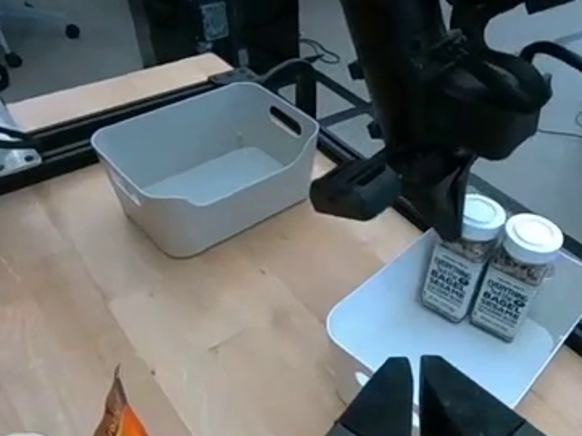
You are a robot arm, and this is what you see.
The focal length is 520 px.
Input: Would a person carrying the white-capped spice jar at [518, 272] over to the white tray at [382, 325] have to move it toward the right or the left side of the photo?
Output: left
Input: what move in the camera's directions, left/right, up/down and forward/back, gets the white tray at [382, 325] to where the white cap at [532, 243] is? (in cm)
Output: right by 10.9 centimetres; up by 6.7 centimetres; back by 7.0 centimetres
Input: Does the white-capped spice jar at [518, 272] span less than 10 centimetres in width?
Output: yes
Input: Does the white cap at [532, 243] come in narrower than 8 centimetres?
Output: yes
